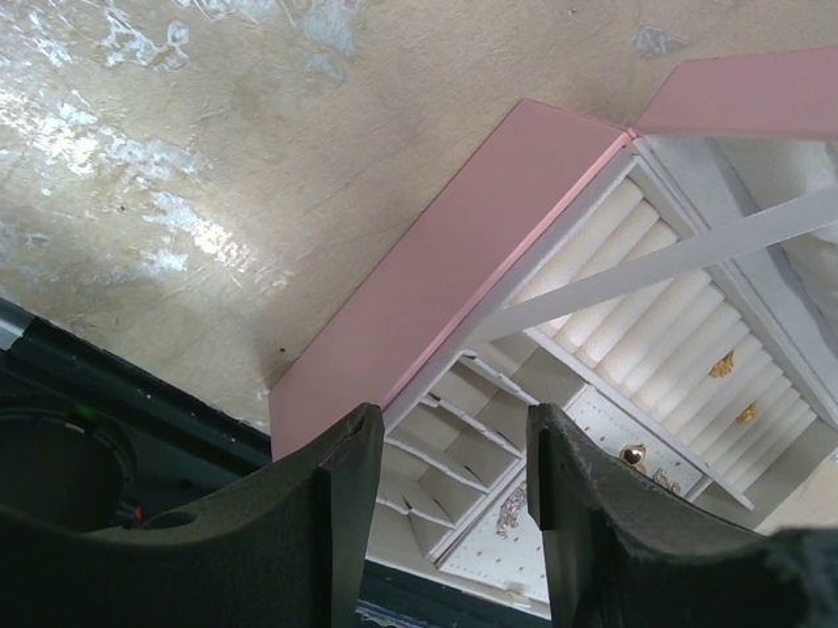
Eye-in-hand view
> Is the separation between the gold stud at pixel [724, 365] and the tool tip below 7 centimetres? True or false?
False
